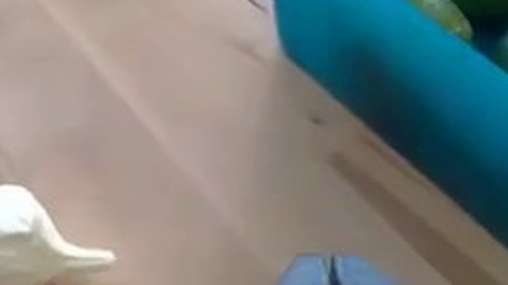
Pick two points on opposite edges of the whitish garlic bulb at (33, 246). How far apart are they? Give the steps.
True size ≈ 3.0 cm
Edges: (5, 185), (49, 280)
Size in the image = √((49 - 5)² + (280 - 185)²) = 105 px
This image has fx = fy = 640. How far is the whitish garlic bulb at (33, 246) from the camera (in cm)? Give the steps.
Distance = focal length · true size / size in the image = 640 · 3.0 / 105 = 18.3 cm
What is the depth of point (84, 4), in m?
0.281
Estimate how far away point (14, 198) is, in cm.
18.4
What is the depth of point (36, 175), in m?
0.226
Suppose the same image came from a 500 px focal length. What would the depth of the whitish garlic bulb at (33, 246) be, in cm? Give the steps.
Distance = focal length · true size / size in the image = 500 · 3.0 / 105 = 14.3 cm
